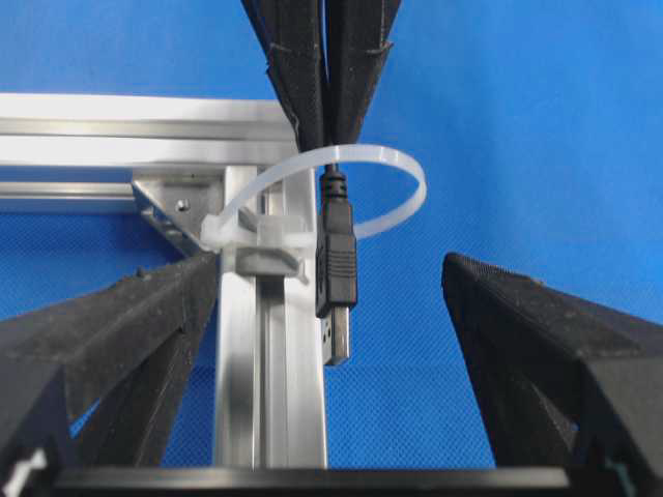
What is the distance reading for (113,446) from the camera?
0.354 ft

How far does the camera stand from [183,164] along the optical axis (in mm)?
210

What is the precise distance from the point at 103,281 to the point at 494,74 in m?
0.183

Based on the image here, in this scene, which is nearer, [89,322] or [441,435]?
[89,322]

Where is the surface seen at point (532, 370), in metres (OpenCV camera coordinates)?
(0.031, 0.018, 0.095)

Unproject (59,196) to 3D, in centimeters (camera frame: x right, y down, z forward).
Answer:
(-8.6, -1.6, 21.7)

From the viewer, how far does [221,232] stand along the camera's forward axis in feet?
0.606

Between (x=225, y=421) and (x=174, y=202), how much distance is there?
0.235ft

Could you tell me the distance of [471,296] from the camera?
12.6 cm

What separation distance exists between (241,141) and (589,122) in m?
0.152

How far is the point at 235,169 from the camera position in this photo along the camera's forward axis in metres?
0.209

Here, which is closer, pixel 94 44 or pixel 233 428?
pixel 233 428

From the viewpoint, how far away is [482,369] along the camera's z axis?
0.125 m

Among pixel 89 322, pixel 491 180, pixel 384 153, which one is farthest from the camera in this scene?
pixel 491 180

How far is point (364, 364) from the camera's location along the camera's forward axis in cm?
21.0

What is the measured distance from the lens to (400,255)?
0.232m

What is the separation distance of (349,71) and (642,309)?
14.1cm

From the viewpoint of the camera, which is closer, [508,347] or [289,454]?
[508,347]

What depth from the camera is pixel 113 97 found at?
0.220m

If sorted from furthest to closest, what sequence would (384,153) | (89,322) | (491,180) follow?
(491,180) > (384,153) > (89,322)

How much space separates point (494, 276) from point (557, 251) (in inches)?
5.07

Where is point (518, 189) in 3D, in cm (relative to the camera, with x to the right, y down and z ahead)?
(7.6, -2.1, 25.3)

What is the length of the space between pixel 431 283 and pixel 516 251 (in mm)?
36
